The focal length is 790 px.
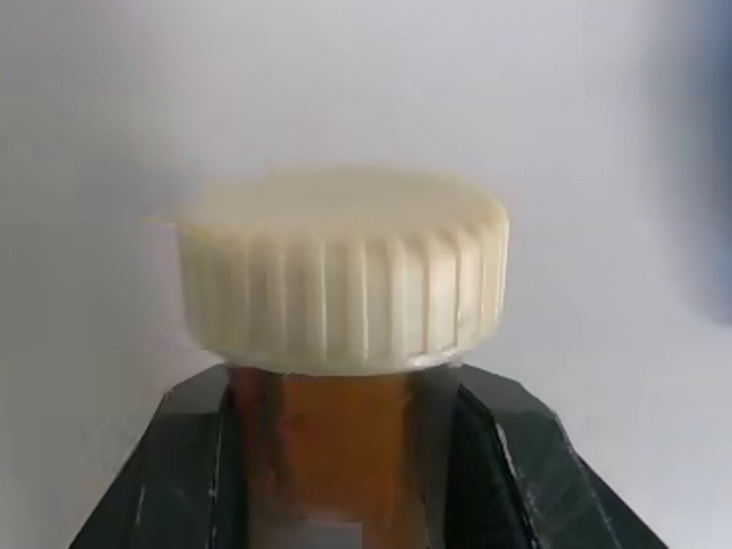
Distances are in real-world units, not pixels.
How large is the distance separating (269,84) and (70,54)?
0.032m

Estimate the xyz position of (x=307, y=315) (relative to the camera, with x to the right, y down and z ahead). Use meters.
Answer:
(-0.005, 0.004, 0.069)

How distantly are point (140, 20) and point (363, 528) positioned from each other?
0.269ft

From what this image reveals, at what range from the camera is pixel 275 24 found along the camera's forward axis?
130 millimetres

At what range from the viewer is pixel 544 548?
0.211 feet

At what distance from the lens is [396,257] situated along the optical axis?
0.227ft

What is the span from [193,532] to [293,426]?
1.7 centimetres

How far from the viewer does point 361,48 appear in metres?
0.139

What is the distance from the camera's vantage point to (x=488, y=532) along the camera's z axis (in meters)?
0.073

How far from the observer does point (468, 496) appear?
80 millimetres

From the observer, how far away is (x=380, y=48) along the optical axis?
0.141 meters

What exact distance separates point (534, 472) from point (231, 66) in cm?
8.3

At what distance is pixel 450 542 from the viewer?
87 millimetres

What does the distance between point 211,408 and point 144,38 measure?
0.065 meters

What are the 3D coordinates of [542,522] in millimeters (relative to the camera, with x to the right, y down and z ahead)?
(15, 21, 67)

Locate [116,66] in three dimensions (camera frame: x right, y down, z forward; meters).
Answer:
(-0.038, -0.031, 0.117)

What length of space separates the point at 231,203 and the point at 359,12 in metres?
0.072

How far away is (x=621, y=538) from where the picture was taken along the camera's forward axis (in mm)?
67
